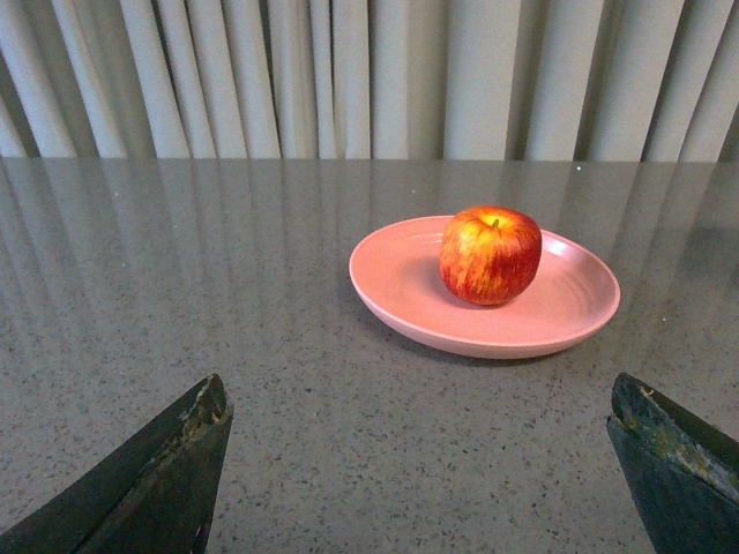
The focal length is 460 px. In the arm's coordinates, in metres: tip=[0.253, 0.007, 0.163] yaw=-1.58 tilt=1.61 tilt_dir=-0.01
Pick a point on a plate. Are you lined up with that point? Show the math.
Plate: pixel (403, 290)
Spot straight below the gripper: below the picture
Error right in the picture: about 0.020 m
Error up in the picture: about 0.231 m
Picture right, in the arm's axes = (cos(yaw), sin(yaw)) = (cos(-1.58), sin(-1.58)) = (-0.009, -1.000)
Picture up, in the arm's axes = (-sin(yaw), cos(yaw)) = (1.000, -0.009)
Move = error right * picture right + error up * picture up = 0.020 * (-0.009, -1.000) + 0.231 * (1.000, -0.009) = (0.231, -0.022) m
Target = tip + move = (0.253, 0.007) + (0.231, -0.022) = (0.484, -0.015) m
Distance to move = sqrt(0.231^2 + (-0.022)^2) = 0.232 m
Lined up (within 0.02 m)? 0.232 >= 0.02, so no
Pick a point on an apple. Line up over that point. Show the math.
Apple: pixel (489, 254)
Spot straight below the gripper: below the picture
Error right in the picture: about 0.071 m
Error up in the picture: about 0.197 m
Picture right, in the arm's axes = (cos(yaw), sin(yaw)) = (cos(-1.58), sin(-1.58)) = (-0.009, -1.000)
Picture up, in the arm's axes = (-sin(yaw), cos(yaw)) = (1.000, -0.009)
Move = error right * picture right + error up * picture up = 0.071 * (-0.009, -1.000) + 0.197 * (1.000, -0.009) = (0.196, -0.073) m
Target = tip + move = (0.253, 0.007) + (0.196, -0.073) = (0.449, -0.066) m
Distance to move = sqrt(0.196^2 + (-0.073)^2) = 0.209 m
Lined up already (within 0.02 m)? 0.209 >= 0.02, so no
